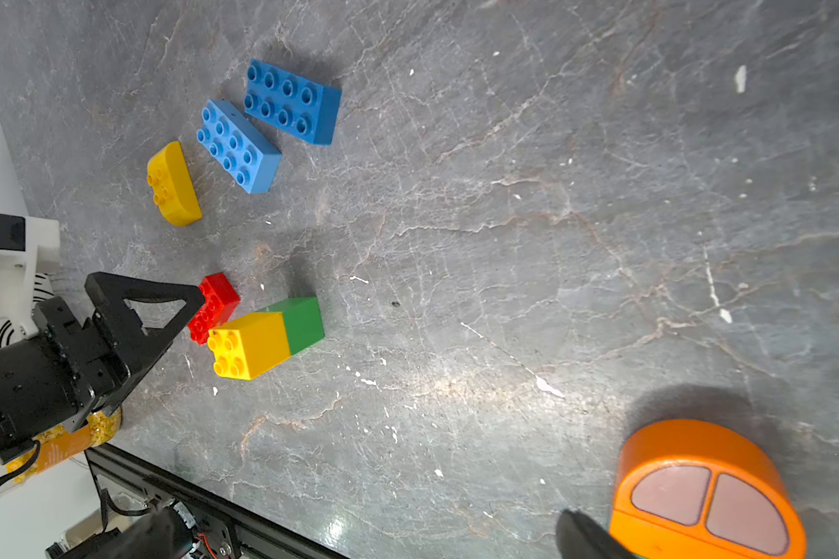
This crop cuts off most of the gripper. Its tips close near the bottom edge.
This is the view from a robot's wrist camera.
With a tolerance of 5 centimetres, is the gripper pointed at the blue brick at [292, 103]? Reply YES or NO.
NO
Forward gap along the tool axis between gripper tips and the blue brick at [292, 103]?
21.5 centimetres
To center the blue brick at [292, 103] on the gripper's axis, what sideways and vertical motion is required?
left 4.9 centimetres, then up 8.4 centimetres
